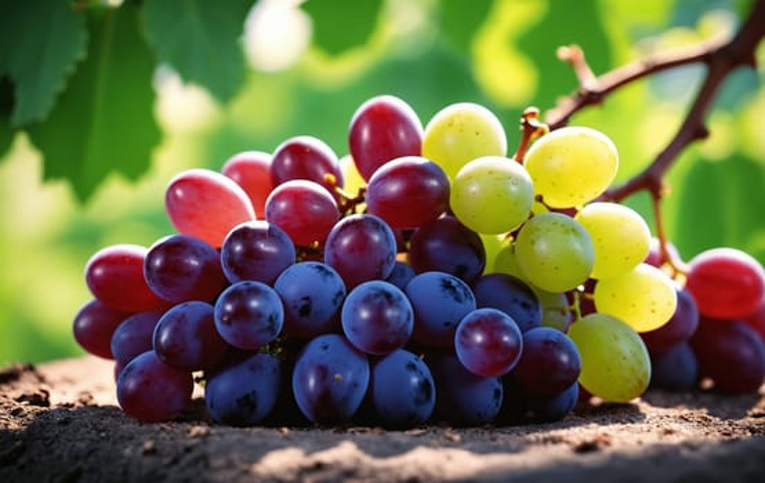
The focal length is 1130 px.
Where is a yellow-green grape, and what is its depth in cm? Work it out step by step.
Location: (572, 166)
Edge pixels: (532, 178), (616, 152)
Span in pixels = sqrt((616 - 532)^2 + (178 - 152)^2) = 88 px
True span ≈ 2.4 cm
Depth = focal length * true span / span in pixels = 1130 * 2.4 / 88 = 30.8 cm
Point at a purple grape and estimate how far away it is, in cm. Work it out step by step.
Location: (330, 380)
Edge pixels: (325, 422), (334, 334)
Span in pixels = sqrt((334 - 325)^2 + (422 - 334)^2) = 88 px
True span ≈ 2.1 cm
Depth = focal length * true span / span in pixels = 1130 * 2.1 / 88 = 27.0 cm
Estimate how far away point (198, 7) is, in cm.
37.4
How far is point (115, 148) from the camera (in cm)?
42.4
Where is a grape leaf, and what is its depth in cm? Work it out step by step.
Location: (104, 108)
Edge pixels: (76, 193), (134, 4)
Span in pixels = sqrt((134 - 76)^2 + (193 - 4)^2) = 198 px
True span ≈ 7.3 cm
Depth = focal length * true span / span in pixels = 1130 * 7.3 / 198 = 41.7 cm
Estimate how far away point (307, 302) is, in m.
0.277
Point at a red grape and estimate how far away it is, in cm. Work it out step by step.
Location: (206, 204)
Edge pixels: (165, 193), (254, 218)
Span in pixels = sqrt((254 - 165)^2 + (218 - 193)^2) = 92 px
True span ≈ 2.5 cm
Depth = focal length * true span / span in pixels = 1130 * 2.5 / 92 = 30.7 cm
